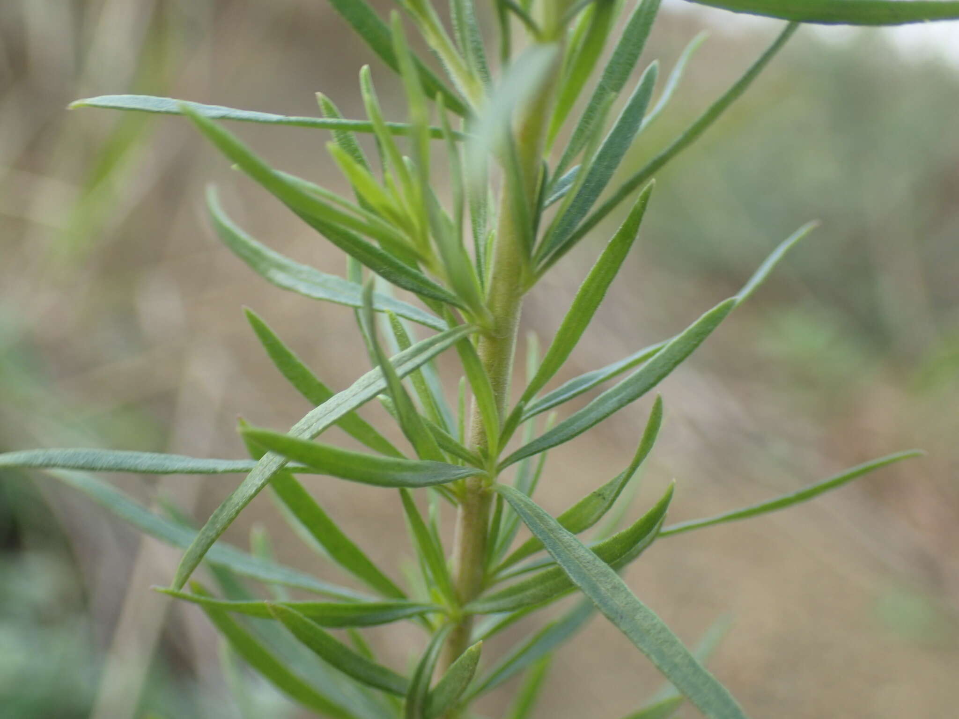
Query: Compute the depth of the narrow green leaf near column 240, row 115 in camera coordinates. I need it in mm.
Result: 96
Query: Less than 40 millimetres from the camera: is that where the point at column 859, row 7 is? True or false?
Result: False.
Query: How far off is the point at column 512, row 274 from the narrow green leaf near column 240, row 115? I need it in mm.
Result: 32
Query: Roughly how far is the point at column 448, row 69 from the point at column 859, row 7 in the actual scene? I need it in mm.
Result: 41
